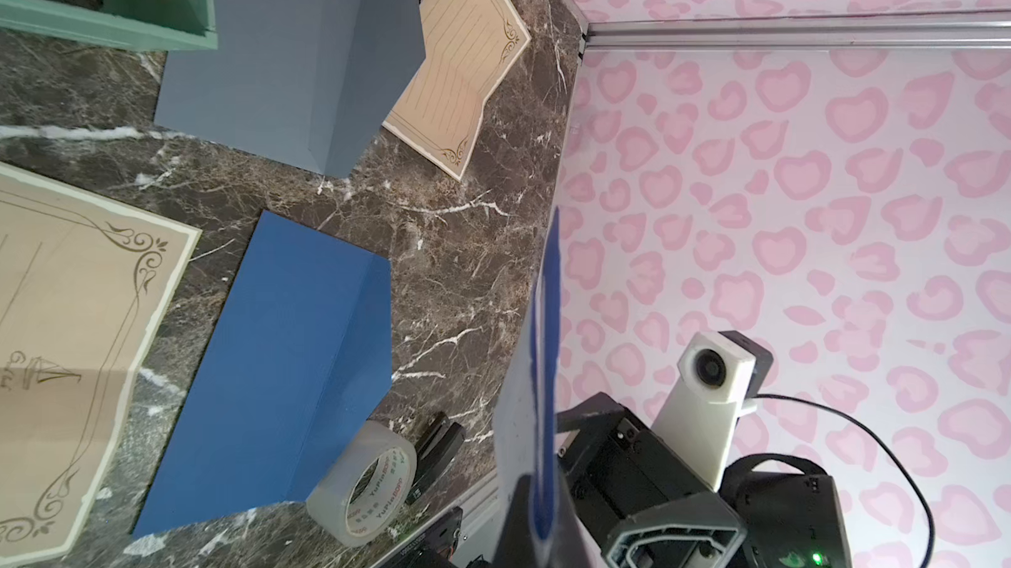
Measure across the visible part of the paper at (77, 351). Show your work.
Actual size ~ 18.4 cm
Edges: (77, 189), (77, 533)
Size in pixels = 533 - 189 = 344 px
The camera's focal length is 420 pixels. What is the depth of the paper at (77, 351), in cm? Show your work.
Depth = focal length * actual size / size in pixels = 420 * 18.4 / 344 = 22.5 cm
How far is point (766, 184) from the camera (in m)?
0.641
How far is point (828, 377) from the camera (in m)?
0.608
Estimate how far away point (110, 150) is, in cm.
23.3
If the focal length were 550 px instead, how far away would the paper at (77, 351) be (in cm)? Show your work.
Depth = focal length * actual size / size in pixels = 550 * 18.4 / 344 = 29.4 cm
